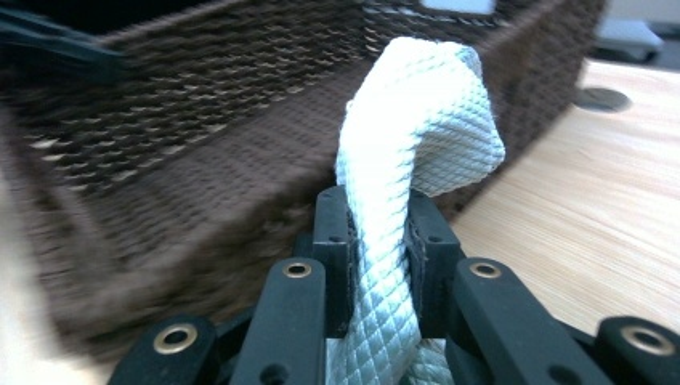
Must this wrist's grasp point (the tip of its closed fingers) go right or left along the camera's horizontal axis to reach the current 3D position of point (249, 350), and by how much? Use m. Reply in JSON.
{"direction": "left", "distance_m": 0.022}

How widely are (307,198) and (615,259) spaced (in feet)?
0.653

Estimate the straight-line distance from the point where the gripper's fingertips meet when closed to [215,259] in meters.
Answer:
0.054

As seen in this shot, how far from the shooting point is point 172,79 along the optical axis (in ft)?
1.030

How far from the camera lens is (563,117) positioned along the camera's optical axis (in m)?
0.318

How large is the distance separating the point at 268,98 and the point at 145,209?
0.176 m

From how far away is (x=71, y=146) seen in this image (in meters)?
0.283

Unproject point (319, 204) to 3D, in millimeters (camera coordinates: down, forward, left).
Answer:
(3, 92, 5)

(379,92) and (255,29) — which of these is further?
(255,29)

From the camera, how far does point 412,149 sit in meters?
0.090

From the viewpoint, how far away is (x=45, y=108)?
0.861ft

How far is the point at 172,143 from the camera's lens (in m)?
0.337

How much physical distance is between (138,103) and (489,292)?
329 millimetres

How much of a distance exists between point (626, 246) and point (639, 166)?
87mm

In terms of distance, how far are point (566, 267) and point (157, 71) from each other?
344 millimetres

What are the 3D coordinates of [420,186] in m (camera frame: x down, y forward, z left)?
(-0.002, 0.120, -0.028)

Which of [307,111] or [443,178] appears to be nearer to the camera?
[443,178]

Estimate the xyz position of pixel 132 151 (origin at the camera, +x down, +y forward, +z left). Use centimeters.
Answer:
(-3.7, 31.6, 18.9)

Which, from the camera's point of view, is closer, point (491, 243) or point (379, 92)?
point (379, 92)

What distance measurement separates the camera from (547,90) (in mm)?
268

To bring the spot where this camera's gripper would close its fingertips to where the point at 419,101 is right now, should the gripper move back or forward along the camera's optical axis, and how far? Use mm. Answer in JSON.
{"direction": "back", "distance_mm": 21}

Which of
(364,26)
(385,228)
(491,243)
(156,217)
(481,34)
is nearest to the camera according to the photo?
(385,228)

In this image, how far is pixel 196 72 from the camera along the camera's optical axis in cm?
32.6

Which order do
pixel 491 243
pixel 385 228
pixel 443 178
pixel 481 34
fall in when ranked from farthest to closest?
pixel 481 34 > pixel 491 243 > pixel 443 178 > pixel 385 228

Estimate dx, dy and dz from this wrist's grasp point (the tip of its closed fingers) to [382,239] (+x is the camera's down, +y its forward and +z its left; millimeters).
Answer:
(5, -29, -1)

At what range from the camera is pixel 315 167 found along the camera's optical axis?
11.5 centimetres

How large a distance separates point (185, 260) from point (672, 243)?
0.877 feet
